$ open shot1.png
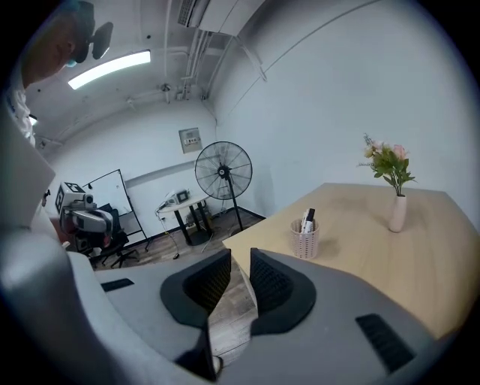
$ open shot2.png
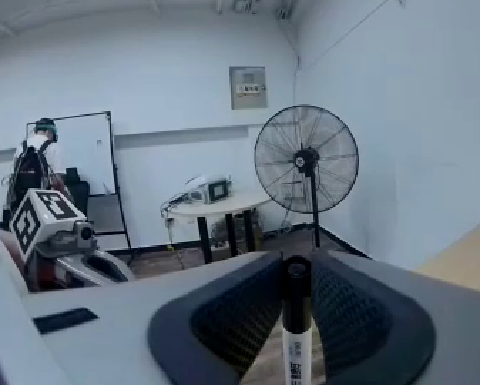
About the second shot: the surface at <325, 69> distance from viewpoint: 1.89 m.
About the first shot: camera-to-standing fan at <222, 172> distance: 1.53 m.
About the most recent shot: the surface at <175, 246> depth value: 2.94 m.
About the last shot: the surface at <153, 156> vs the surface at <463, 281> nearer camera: The surface at <463, 281>.
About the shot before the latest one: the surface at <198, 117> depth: 2.44 m.
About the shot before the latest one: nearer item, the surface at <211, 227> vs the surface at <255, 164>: The surface at <255, 164>.
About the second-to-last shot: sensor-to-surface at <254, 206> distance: 2.28 m.
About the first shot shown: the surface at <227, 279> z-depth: 0.09 m.
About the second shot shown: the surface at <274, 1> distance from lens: 2.16 m.
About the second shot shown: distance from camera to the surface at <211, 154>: 2.74 m.
